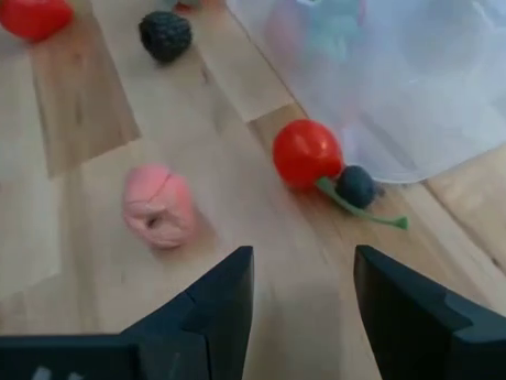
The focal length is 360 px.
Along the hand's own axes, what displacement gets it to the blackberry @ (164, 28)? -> left by 2.6 inches, up by 2.9 inches, forward by 4.0 inches
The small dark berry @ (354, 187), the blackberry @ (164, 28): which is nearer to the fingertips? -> the small dark berry
